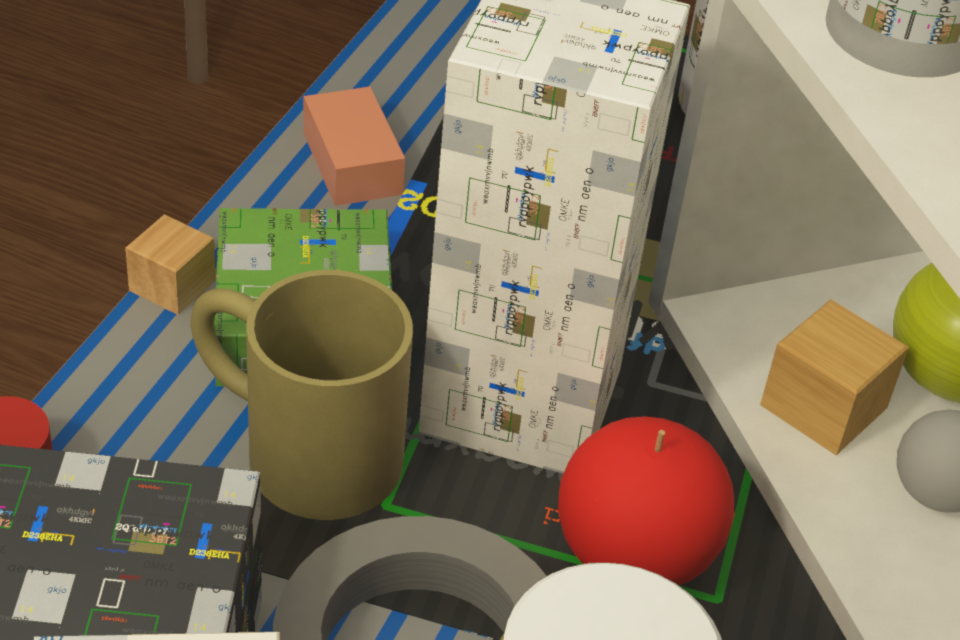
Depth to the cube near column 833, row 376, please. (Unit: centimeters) 72.8 cm
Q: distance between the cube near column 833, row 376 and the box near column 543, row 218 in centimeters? 15.7 cm
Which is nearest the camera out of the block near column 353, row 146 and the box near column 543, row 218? The box
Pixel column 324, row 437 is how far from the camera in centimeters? 68.3 cm
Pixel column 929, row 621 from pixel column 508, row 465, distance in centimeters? 18.5 cm
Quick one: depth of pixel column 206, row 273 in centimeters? 80.5 cm
